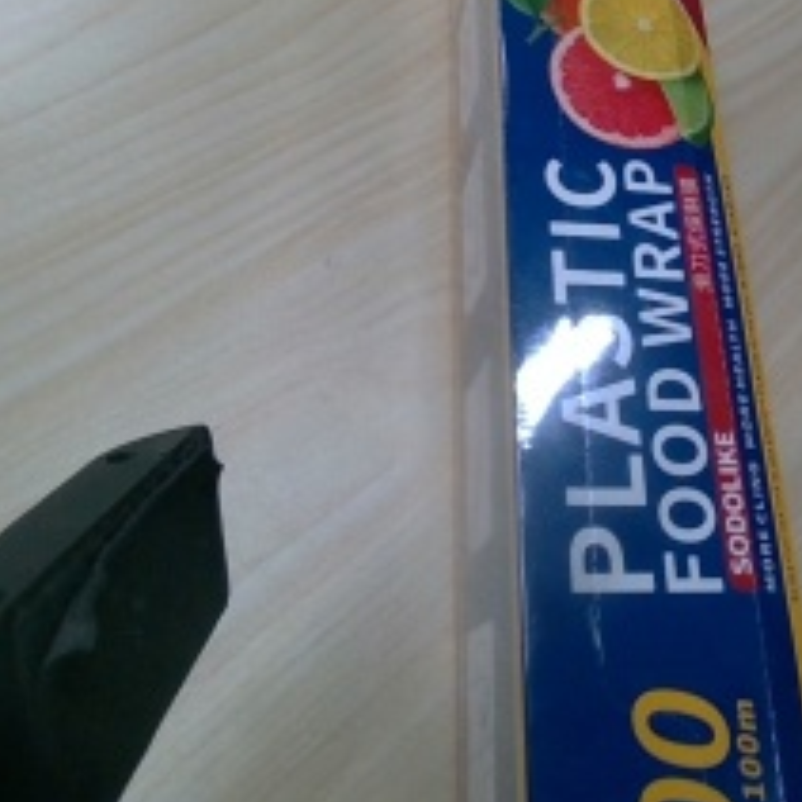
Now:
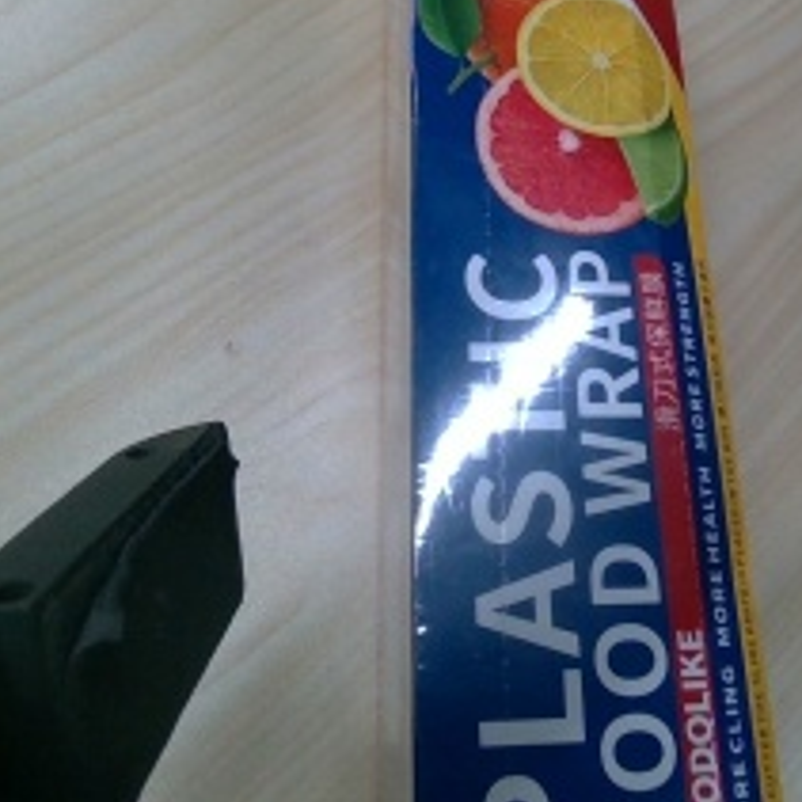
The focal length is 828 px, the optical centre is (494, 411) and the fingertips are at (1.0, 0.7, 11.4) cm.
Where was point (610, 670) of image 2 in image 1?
[664, 457]
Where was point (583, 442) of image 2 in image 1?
[639, 295]
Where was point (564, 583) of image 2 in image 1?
[627, 394]
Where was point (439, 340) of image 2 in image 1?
[526, 219]
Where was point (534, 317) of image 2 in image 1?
[599, 206]
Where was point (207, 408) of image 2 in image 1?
[310, 308]
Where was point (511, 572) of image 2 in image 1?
[588, 383]
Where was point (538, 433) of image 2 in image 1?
[604, 287]
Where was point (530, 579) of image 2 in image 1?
[602, 390]
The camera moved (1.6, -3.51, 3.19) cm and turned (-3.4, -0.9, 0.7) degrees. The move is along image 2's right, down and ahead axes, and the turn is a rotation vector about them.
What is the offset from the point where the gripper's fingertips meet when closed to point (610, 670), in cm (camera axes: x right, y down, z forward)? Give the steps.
Same point in image 1: (664, 457)
Lens distortion: small
With the camera's turn undone = (664, 457) rotated by (3.4, 0.9, -0.7) degrees = (678, 406)
Shift in y = 406 - 670 = -264 px
Pixels from centre = 406 - 411 = -5 px
Depth = (focal length · move down - pixels from centre · move ahead) / shift = (828 · (-3.51) - (-5) · 3.19) / (-264) = (-2906.28 - (-15.95)) / (-264) = -2890.33 / (-264) = 10.9 cm
Right of the camera = (x - centre x) · depth / focal length = (610 - 494) · 10.9 / 828 = 1.5 cm
Down from the camera = (y - centre y) · depth / focal length = (670 - 411) · 10.9 / 828 = 3.4 cm
From the fingertips = (right, down, depth) - fingertips = (1.5, 3.4, 10.9) - (1.0, 0.7, 11.4) = (0.5, 2.7, -0.5) cm
Between the fingers? no
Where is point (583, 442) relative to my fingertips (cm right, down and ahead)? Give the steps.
Same point in image 1: (639, 295)
Lens distortion: small
With the camera's turn undone = (639, 295) rotated by (3.4, 0.9, -0.7) degrees = (652, 242)
Shift in y = 242 - 442 = -200 px
Pixels from centre = 242 - 411 = -169 px
Depth = (focal length · move down - pixels from centre · move ahead) / shift = (828 · (-3.51) - (-169) · 3.19) / (-200) = (-2906.28 - (-539.11)) / (-200) = -2367.17 / (-200) = 11.8 cm
Right of the camera = (x - centre x) · depth / focal length = (583 - 494) · 11.8 / 828 = 1.3 cm
Down from the camera = (y - centre y) · depth / focal length = (442 - 411) · 11.8 / 828 = 0.4 cm
From the fingertips = (right, down, depth) - fingertips = (1.3, 0.4, 11.8) - (1.0, 0.7, 11.4) = (0.3, -0.3, 0.4) cm
Between the fingers? maybe
